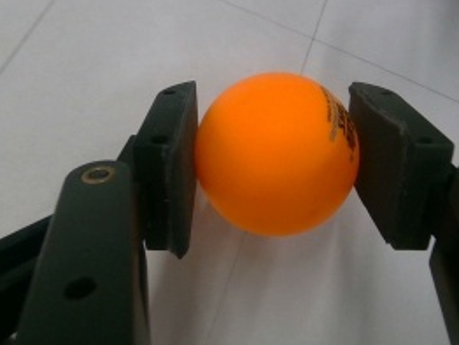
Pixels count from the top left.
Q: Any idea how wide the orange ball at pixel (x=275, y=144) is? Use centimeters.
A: about 3.5 cm
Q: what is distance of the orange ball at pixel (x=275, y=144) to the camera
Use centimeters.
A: about 7.2 cm
